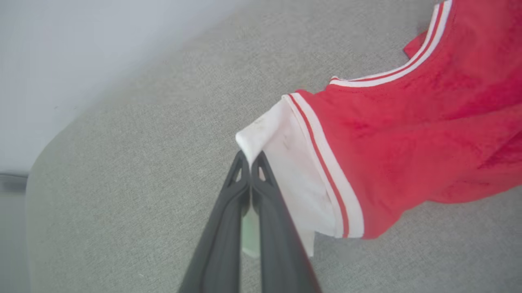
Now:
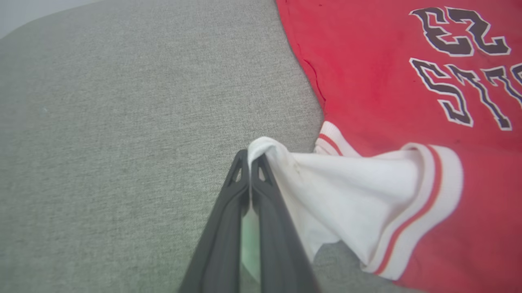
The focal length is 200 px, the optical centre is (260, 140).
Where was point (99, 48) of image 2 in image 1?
[140, 195]
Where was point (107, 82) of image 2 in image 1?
[173, 233]
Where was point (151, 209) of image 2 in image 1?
out of view
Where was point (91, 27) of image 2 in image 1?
[113, 167]
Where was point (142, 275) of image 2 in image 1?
out of view
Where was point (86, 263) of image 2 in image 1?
out of view
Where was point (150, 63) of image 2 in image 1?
[196, 202]
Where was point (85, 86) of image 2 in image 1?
[157, 242]
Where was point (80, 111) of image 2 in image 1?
[170, 268]
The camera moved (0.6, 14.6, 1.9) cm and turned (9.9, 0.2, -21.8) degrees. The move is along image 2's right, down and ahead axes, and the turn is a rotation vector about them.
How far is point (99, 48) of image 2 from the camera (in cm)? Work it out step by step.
In image 1: (140, 195)
Lens distortion: too large to triangulate
Estimated depth: about 20.6 cm
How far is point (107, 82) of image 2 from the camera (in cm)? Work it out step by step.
In image 1: (173, 233)
Lens distortion: small
Without the rotation = (173, 233) rotated by (-9.9, -0.2, 21.8) degrees = (127, 234)
Parallax in y = 234 - 82 = 152 px
Pixels from centre = 234 - 140 = 94 px
Depth = (focal length * move down - pixels from centre * move ahead) / parallax = (200 * 14.6 - 94 * 1.9) / 152 = (2920 - 178.6) / 152 = 2741.4 / 152 = 18.0 cm
